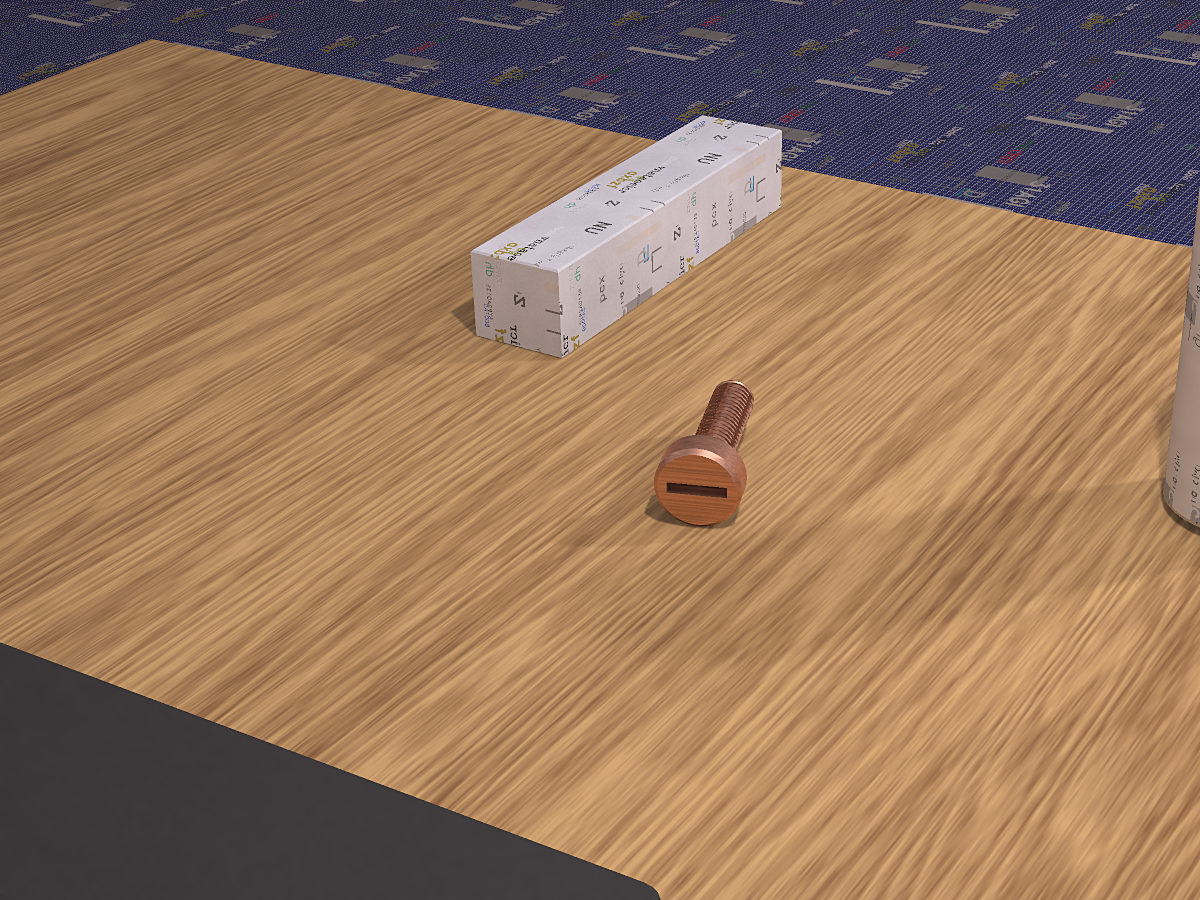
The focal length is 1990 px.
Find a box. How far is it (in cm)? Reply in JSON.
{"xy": [625, 235], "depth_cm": 81.3}
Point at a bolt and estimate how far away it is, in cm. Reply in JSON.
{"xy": [707, 462], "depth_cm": 66.4}
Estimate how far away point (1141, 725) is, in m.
0.574
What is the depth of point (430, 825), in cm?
52.7
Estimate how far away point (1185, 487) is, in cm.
66.1
